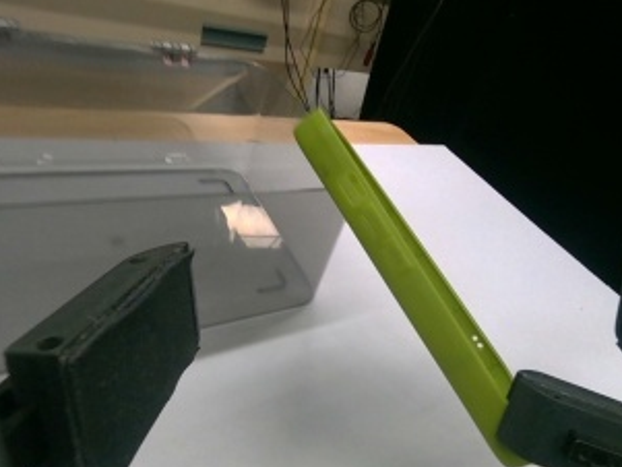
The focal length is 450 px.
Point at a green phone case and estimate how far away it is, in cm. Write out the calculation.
Position in the image: (451, 335)
Edge pixels: (311, 112), (502, 414)
Apparent size = √((502 - 311)² + (414 - 112)²) = 357 px
Actual size ≈ 12.5 cm
Depth = focal length × actual size / apparent size = 450 × 12.5 / 357 = 15.8 cm
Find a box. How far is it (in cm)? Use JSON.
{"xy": [13, 246], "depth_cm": 16.6}
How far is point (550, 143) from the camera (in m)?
1.27
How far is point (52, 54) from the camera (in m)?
0.28
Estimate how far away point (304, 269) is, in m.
0.27
